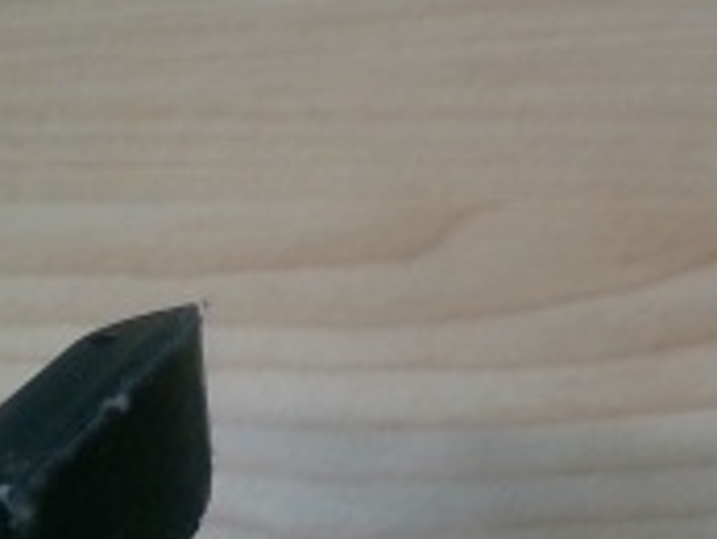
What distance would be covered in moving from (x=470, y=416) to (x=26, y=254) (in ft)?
0.327

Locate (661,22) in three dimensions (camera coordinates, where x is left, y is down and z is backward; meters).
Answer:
(-0.064, -0.052, -0.187)

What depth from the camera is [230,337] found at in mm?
159

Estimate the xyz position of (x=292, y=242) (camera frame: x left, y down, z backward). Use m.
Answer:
(0.012, -0.005, -0.170)

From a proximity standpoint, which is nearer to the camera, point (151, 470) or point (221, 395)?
point (151, 470)

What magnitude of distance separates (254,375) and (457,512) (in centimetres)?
4.4

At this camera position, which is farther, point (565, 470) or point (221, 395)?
point (221, 395)

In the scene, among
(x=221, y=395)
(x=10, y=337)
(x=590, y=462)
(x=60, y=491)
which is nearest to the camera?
(x=60, y=491)

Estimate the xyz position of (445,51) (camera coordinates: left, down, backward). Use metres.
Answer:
(-0.020, -0.047, -0.198)

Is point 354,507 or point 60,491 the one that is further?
point 354,507

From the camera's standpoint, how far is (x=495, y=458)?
0.130 meters

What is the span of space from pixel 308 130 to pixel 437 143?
0.029 meters

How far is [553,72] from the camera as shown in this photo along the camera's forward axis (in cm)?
18.4

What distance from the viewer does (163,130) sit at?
20.3 centimetres

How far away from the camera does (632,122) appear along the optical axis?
0.169 meters

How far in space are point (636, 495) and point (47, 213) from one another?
0.434 feet

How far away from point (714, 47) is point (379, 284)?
0.280 feet

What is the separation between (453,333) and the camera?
0.147m

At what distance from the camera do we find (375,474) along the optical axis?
133 mm

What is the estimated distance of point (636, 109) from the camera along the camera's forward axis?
0.171 m

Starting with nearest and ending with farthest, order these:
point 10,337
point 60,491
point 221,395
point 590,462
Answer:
1. point 60,491
2. point 590,462
3. point 221,395
4. point 10,337

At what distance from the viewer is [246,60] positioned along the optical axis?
0.214 m

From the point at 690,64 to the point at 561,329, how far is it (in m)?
0.070
